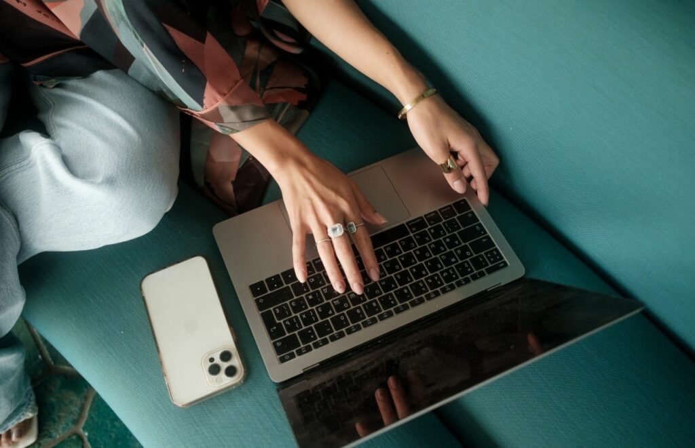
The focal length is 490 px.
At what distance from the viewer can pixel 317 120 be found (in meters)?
0.91

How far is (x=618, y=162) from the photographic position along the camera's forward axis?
643 millimetres

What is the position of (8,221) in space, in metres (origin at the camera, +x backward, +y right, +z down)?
(-0.71, -0.49, 0.00)

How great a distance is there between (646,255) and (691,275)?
60 millimetres

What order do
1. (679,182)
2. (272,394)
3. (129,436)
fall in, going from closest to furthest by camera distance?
(679,182) → (272,394) → (129,436)

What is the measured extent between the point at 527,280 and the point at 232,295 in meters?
0.46

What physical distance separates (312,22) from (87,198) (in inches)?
17.2

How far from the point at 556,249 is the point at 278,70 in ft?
1.86

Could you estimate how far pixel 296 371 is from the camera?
69 centimetres

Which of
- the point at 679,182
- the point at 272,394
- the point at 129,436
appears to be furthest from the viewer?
the point at 129,436

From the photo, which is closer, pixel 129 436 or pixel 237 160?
pixel 237 160

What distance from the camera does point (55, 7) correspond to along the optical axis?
27.0 inches

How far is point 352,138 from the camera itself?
0.90 metres

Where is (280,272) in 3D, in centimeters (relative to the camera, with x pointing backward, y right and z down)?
(-75, -10, 7)

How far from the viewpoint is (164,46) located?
2.16ft

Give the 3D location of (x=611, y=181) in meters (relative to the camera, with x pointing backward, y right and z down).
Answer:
(-0.67, 0.36, -0.06)

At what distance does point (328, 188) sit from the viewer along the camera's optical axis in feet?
2.41

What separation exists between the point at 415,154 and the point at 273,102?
263mm

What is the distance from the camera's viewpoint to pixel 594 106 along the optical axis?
618 mm

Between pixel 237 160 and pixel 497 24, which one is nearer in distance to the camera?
pixel 497 24

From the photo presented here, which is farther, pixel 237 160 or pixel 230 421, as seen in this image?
pixel 237 160

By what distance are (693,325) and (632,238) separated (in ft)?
0.55

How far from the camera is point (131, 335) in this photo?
2.45 feet
